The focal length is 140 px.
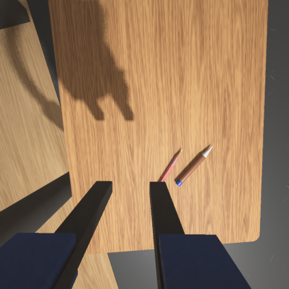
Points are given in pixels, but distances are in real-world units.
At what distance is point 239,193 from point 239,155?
0.071 metres

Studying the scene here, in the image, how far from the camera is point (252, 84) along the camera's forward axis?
23.3 centimetres

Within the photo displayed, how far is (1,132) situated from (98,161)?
1.273 metres

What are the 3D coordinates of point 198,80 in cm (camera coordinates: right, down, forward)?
(9.0, -10.7, 23.0)

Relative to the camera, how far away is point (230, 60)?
0.227 metres

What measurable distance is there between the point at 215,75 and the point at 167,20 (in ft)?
0.382

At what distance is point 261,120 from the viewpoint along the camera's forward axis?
9.45 inches

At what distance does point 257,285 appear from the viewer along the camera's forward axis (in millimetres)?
277

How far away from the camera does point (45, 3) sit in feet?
0.693

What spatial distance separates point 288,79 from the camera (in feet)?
0.767

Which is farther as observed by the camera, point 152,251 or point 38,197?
point 38,197

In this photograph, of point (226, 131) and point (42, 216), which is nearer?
point (226, 131)

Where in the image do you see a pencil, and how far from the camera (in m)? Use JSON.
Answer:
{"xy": [170, 167], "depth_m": 0.237}

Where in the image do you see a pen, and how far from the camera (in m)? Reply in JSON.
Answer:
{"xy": [192, 168], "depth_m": 0.236}

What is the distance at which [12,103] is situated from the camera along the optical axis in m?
1.007

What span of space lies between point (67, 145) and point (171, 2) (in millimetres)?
283

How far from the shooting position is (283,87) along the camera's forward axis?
235 mm

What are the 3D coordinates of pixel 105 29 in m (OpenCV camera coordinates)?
(-0.063, -0.183, 0.217)

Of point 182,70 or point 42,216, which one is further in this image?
point 42,216
